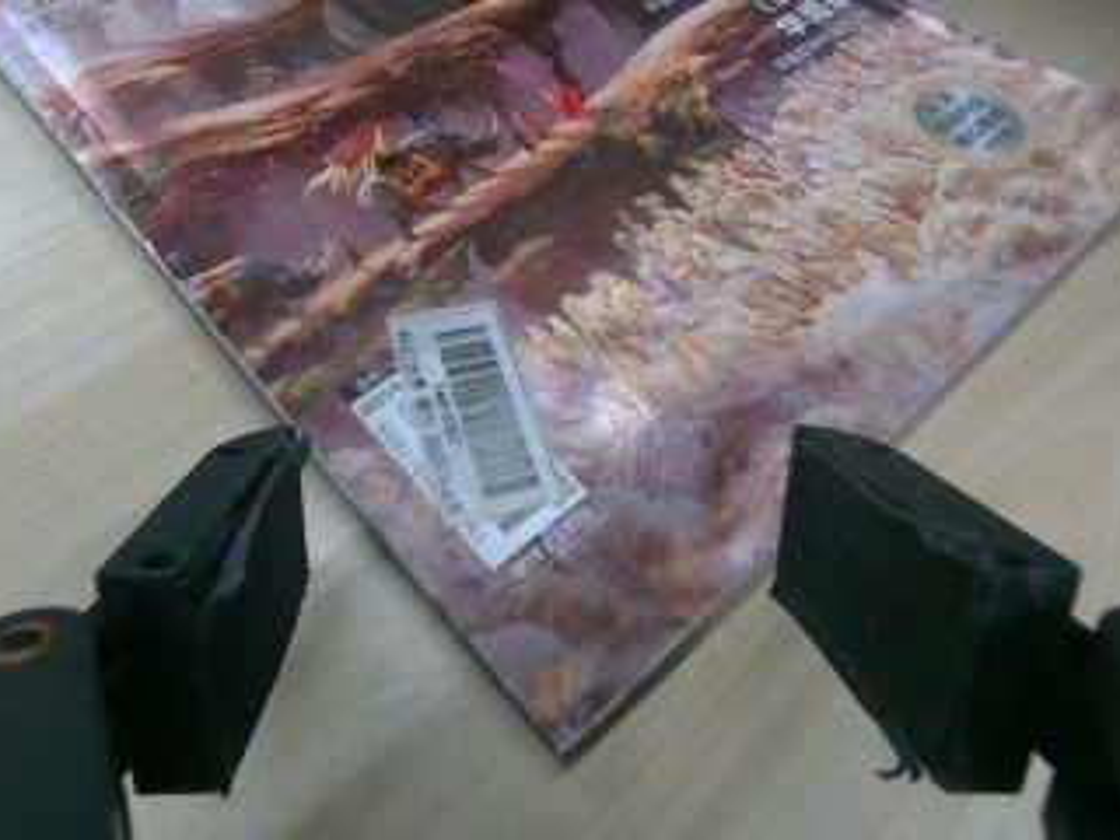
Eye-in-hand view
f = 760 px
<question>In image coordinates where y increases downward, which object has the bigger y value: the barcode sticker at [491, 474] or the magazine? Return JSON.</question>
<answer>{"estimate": "the barcode sticker"}</answer>
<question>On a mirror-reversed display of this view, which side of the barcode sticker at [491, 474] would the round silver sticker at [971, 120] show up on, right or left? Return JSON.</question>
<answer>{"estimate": "left"}</answer>
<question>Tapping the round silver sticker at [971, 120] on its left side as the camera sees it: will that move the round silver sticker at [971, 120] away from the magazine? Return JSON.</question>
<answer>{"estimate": "yes"}</answer>
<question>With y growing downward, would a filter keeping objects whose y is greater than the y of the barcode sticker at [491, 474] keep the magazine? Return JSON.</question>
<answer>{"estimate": "no"}</answer>
